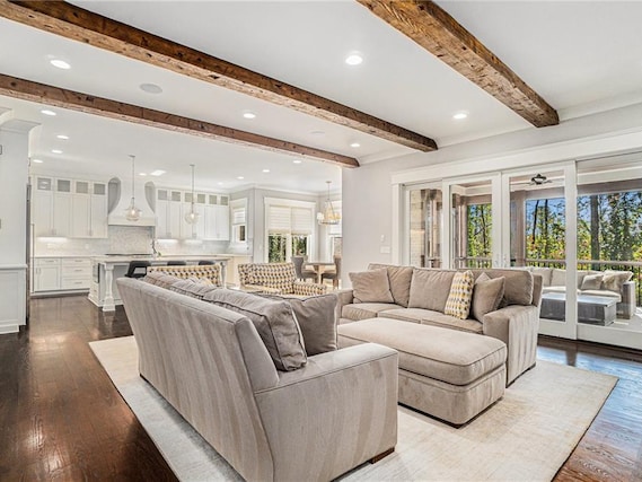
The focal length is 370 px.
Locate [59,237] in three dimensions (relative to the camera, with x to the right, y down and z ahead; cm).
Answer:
(-578, -7, 818)

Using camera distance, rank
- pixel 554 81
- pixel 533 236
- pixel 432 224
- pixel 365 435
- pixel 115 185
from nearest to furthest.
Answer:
pixel 365 435 < pixel 554 81 < pixel 533 236 < pixel 432 224 < pixel 115 185

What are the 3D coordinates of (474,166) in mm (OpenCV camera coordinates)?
(2168, -1050, 5156)

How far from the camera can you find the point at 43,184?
26.2 feet

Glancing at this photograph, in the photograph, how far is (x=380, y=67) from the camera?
3266 millimetres

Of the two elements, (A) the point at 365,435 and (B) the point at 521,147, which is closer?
(A) the point at 365,435

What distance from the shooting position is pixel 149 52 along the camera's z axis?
9.01 feet

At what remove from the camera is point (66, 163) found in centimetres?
734

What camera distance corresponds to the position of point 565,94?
3.86 meters

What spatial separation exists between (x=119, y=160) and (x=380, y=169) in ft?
16.5

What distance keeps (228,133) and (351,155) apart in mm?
2360

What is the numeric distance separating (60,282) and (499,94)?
349 inches

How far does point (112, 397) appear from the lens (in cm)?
273

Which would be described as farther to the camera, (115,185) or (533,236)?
(115,185)

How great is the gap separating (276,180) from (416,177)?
14.0 feet

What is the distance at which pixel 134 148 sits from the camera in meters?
6.25

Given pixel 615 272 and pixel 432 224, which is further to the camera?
pixel 432 224

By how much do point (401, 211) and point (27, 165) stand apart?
5.48 m

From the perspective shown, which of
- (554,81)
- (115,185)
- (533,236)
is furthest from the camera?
(115,185)

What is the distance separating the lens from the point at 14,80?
3539 mm

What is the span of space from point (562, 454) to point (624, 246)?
3147 millimetres

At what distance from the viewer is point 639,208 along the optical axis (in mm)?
3980

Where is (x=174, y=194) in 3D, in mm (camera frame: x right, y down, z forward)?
(-3913, -1234, 9850)
